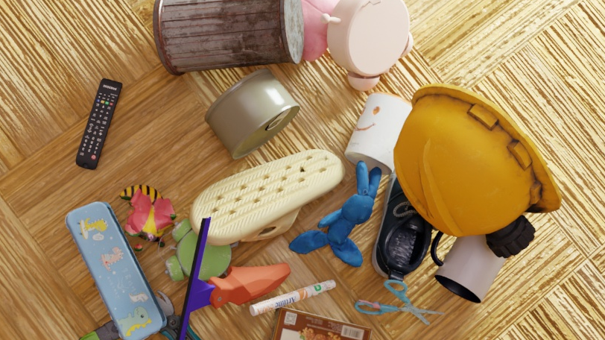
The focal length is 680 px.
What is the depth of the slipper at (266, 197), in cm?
103.2
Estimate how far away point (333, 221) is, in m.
1.00
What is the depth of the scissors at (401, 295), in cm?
102.0
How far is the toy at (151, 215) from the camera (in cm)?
102.5
